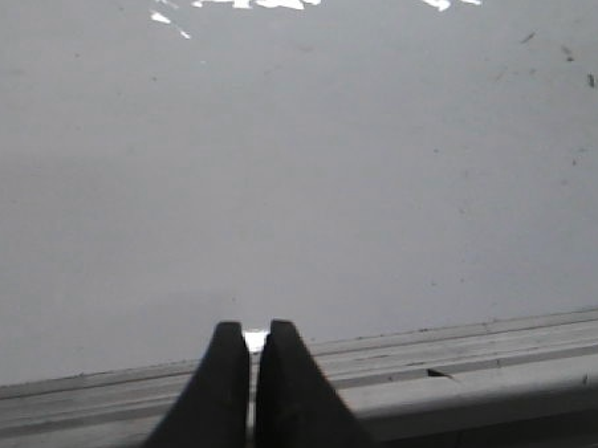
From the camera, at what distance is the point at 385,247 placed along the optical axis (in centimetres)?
19.1

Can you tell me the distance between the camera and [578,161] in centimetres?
20.5

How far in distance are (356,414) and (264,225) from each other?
5.5cm

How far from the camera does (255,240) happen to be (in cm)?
18.5

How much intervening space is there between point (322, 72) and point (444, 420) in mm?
104

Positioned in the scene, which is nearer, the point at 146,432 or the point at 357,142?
the point at 146,432

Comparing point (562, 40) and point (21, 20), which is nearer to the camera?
point (21, 20)

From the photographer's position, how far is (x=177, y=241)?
0.181m

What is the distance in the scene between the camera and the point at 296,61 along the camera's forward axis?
194 mm

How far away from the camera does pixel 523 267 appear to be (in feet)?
0.647

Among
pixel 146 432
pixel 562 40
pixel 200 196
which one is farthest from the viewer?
pixel 562 40

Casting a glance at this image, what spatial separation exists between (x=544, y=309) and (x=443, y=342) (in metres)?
0.032

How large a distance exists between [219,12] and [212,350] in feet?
0.407

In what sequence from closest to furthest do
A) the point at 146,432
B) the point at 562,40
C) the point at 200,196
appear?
the point at 146,432 → the point at 200,196 → the point at 562,40

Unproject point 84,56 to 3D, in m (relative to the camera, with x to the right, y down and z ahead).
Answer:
(-0.062, -0.049, 0.184)

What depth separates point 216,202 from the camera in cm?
18.5

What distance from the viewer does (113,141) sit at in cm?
18.2

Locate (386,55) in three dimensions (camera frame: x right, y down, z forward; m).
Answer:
(0.027, -0.052, 0.199)

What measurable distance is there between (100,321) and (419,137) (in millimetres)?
106

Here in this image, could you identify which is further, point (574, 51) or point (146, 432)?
point (574, 51)

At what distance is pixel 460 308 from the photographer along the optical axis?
0.192 metres

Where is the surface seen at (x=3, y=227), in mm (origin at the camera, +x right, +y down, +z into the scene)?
(-80, 1, 174)

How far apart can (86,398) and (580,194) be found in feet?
0.499
